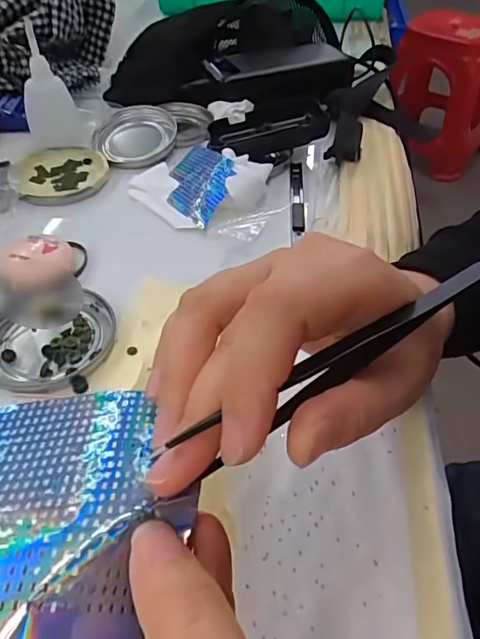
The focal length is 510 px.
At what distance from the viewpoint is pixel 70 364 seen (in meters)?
0.310

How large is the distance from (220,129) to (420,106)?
1.925m

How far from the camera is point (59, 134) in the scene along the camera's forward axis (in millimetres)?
489

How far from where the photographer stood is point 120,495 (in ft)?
0.497

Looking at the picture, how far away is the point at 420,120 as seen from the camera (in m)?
2.111

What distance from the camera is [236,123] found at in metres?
0.477

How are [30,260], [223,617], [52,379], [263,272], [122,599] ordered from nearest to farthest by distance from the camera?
[223,617] < [122,599] < [263,272] < [52,379] < [30,260]

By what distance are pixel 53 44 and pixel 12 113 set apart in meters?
0.100

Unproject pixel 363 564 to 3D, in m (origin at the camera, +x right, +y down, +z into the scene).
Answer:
(0.056, 0.109, 0.235)

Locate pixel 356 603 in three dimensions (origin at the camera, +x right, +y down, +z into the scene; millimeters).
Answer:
(50, 121, 226)

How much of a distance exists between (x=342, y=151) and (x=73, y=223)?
24.1 cm

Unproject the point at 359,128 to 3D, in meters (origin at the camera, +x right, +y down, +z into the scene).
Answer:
(0.113, -0.182, 0.473)

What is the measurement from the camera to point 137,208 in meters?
0.415

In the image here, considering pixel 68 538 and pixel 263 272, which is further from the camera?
pixel 263 272

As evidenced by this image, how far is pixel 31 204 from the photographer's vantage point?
412 millimetres

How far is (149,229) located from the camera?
398 mm

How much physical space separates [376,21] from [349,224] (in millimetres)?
506

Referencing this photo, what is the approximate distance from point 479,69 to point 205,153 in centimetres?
166.8

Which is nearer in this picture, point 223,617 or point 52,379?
point 223,617

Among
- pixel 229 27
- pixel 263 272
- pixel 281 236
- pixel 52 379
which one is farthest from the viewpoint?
pixel 229 27

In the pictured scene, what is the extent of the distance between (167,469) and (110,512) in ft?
0.066

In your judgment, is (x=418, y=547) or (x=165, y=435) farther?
(x=418, y=547)

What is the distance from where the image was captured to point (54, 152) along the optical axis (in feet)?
1.503
